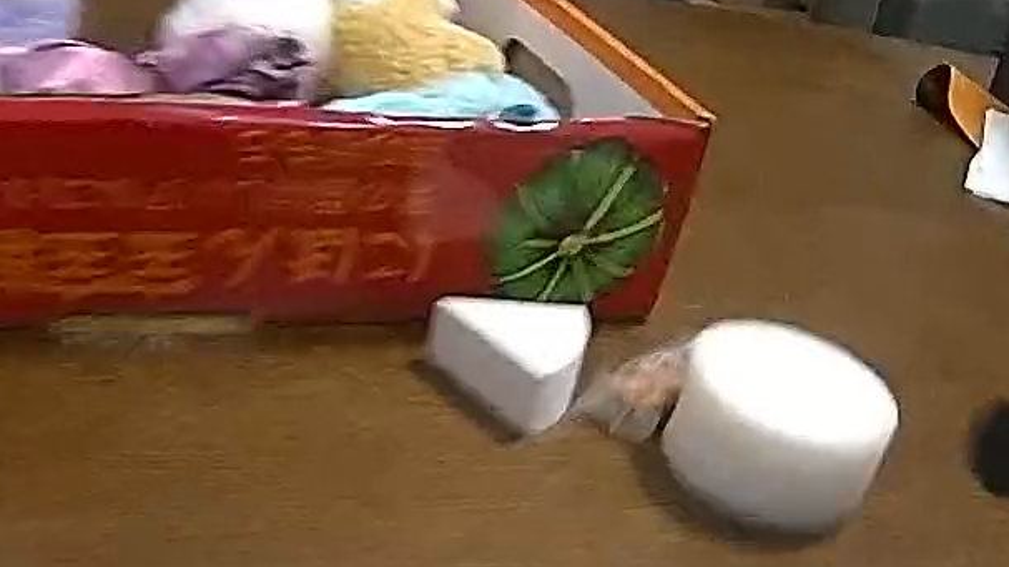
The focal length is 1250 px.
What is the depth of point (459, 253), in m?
0.360
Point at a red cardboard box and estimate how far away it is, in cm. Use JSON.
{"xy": [133, 213], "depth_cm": 31.5}
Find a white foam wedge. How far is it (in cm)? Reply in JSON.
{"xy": [511, 358], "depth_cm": 33.2}
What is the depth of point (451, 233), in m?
0.355
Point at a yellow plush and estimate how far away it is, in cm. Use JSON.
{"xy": [399, 30], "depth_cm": 45.2}
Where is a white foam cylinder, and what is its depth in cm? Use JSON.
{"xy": [777, 429], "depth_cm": 30.9}
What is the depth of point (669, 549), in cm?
30.4
